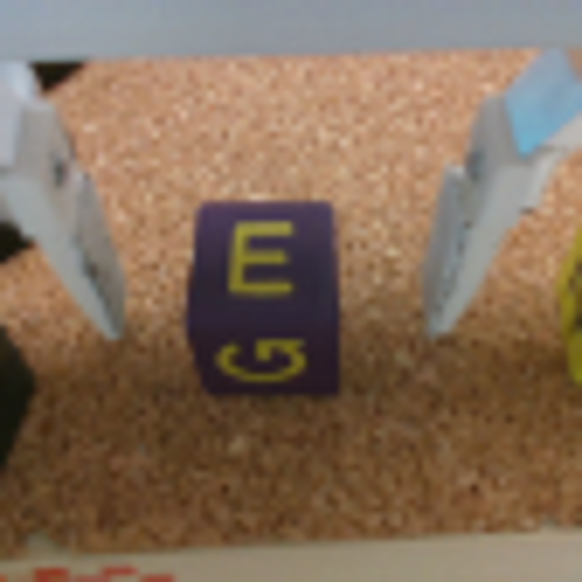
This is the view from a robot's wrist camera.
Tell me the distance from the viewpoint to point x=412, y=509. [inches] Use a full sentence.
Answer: The distance from the camera to point x=412, y=509 is 6.6 in.
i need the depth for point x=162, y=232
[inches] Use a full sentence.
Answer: The estimated depth of point x=162, y=232 from the camera is 8.6 in.
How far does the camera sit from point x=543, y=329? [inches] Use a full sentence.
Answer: From the viewpoint of this photo, point x=543, y=329 is 7.7 in away.
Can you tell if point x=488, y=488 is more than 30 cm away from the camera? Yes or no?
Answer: No
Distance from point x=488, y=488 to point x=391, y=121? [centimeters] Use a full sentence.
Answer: Between point x=391, y=121 and point x=488, y=488, the distance is 12.8 cm.
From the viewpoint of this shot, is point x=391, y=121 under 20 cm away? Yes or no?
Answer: No
